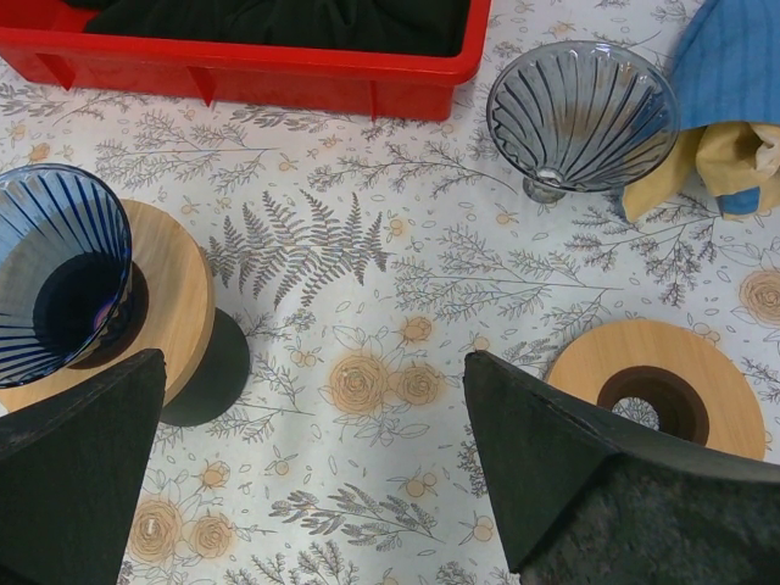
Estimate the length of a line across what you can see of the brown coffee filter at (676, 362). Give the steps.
True size ≈ 5.4 cm
Edges: (656, 413), (689, 331)
Size in pixels = √((689 - 656)² + (413 - 331)²) = 88 px
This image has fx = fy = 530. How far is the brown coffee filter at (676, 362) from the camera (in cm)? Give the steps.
Depth = focal length · true size / size in pixels = 530 · 5.4 / 88 = 32.5 cm
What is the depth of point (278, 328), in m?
0.389
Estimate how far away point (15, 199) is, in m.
0.230
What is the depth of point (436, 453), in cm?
34.5
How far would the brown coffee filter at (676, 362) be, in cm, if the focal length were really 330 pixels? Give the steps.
Depth = focal length · true size / size in pixels = 330 · 5.4 / 88 = 20.3 cm
